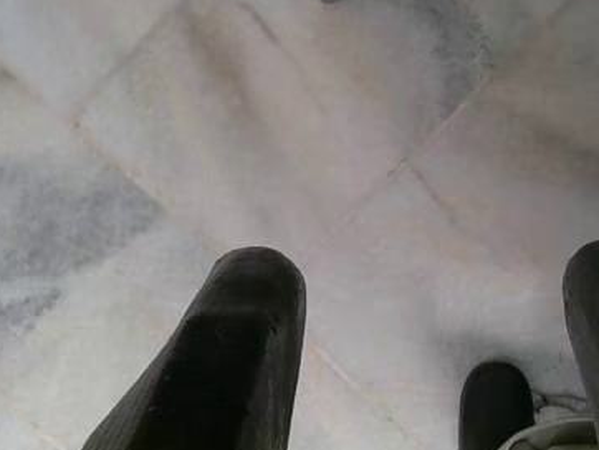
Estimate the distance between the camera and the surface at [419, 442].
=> 61.5 cm
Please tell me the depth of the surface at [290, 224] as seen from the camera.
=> 65.1 cm
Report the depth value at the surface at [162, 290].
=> 66.6 cm
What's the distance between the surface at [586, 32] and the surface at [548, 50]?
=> 4.0 cm
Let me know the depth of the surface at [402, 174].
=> 63.6 cm
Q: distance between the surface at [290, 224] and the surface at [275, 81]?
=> 13.9 cm
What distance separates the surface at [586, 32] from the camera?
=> 61.3 cm
